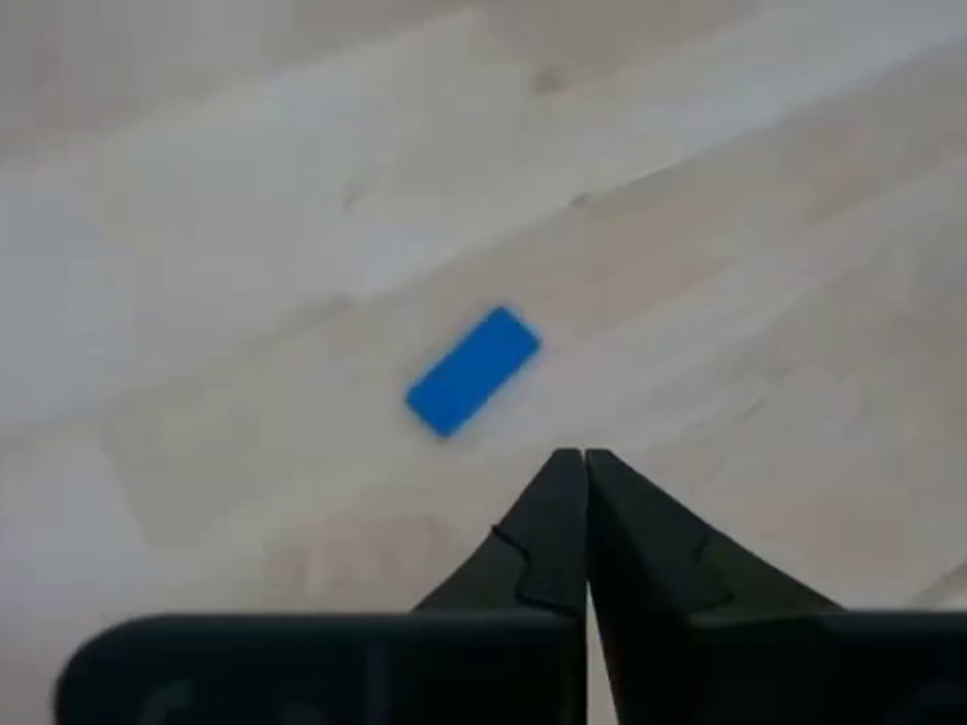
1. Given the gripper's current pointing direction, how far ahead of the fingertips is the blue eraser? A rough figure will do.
Roughly 4 in
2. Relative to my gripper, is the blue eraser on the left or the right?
Left
